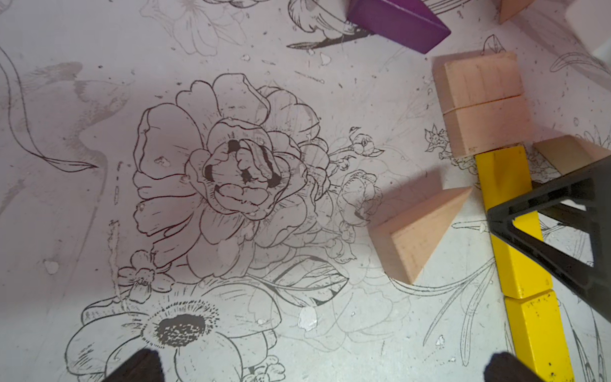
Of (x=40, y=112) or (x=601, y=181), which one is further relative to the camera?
(x=40, y=112)

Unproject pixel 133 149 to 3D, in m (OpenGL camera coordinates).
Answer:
(-0.087, 0.020, -0.177)

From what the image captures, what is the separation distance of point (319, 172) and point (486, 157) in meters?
0.114

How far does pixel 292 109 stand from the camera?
198 millimetres

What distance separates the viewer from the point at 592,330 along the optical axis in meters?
0.239

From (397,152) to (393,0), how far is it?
0.083m

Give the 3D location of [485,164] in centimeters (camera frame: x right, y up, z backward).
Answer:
(12.1, 1.7, -21.7)

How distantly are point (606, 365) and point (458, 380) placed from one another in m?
0.130

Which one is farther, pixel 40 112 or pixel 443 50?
pixel 443 50

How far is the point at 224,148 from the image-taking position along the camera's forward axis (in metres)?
0.188

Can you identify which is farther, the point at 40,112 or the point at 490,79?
the point at 490,79

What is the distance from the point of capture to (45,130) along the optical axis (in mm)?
169

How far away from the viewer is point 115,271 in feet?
0.563

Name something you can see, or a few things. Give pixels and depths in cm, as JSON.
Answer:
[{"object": "dark purple wedge", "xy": [397, 5], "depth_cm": 18.6}]

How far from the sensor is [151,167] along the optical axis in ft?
0.586

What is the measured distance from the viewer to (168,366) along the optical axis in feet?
0.572

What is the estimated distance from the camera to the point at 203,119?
18.6cm

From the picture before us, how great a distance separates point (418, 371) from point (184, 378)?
0.134 meters
